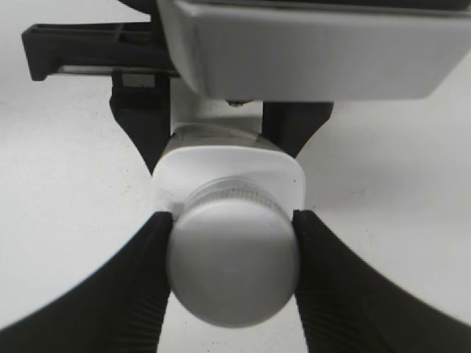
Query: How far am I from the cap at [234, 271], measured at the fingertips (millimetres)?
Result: Roughly 24 millimetres
